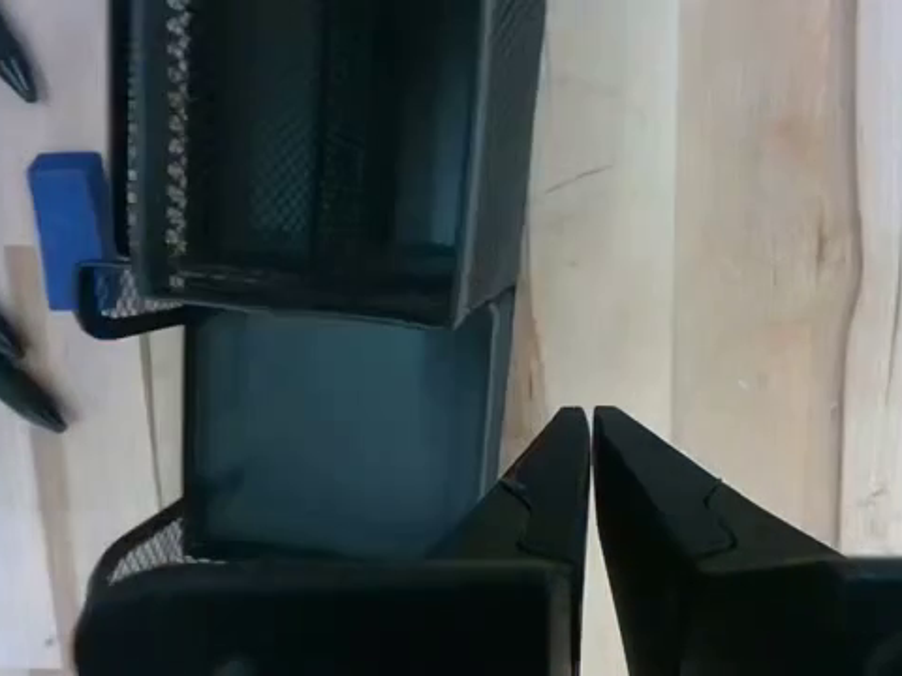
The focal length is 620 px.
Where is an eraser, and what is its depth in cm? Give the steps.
Position in the image: (66, 179)
Edges: (39, 234), (109, 223)
Apparent span = √((109 − 39)² + (234 − 223)²) = 71 px
Real span ≈ 2.3 cm
Depth = focal length × real span / apparent span = 620 × 2.3 / 71 = 20.1 cm
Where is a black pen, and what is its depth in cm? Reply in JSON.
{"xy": [0, 34], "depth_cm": 18.3}
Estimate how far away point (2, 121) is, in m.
0.192
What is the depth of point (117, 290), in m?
0.195
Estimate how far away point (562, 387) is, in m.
0.198
